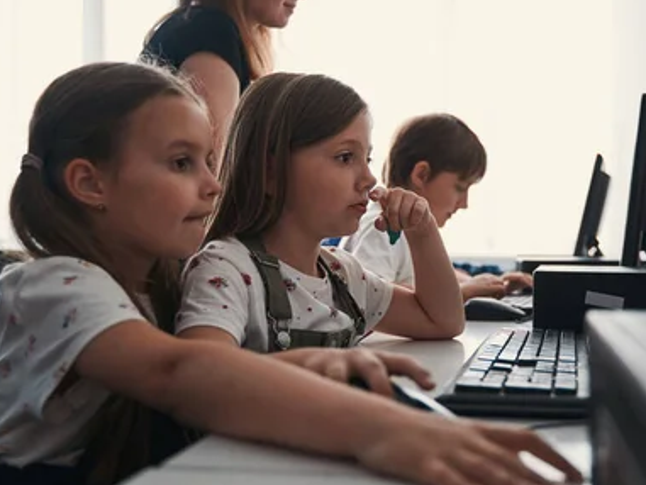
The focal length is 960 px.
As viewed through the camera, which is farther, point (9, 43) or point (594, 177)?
point (9, 43)

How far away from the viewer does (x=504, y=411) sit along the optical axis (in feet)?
2.43

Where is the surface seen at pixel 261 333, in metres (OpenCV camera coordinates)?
(-0.07, 0.11, 1.13)

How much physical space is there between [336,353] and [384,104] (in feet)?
10.5

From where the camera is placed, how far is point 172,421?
3.13 ft

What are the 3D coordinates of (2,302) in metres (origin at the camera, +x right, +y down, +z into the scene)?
(-0.29, 0.06, 0.91)

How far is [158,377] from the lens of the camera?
771 mm

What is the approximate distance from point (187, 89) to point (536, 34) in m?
3.01

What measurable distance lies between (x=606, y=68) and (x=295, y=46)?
51.0 inches

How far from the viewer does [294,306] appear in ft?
4.02

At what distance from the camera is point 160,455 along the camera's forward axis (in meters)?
0.95

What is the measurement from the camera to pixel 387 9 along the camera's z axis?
397cm

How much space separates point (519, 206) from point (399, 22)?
0.91 meters

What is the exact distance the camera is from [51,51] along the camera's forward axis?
14.4ft

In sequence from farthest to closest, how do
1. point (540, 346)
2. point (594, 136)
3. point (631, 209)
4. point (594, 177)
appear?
point (594, 136) → point (594, 177) → point (631, 209) → point (540, 346)

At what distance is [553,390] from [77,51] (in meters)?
3.98

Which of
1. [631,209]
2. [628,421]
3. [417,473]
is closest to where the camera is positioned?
[628,421]

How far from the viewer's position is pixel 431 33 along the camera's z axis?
3.94 m

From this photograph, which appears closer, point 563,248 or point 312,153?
point 312,153

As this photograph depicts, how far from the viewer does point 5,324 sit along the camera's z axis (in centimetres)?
90

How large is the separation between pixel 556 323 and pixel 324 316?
1.22 feet

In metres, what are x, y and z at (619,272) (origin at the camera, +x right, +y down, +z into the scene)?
(0.43, 0.04, 1.37)

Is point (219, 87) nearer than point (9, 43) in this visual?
Yes
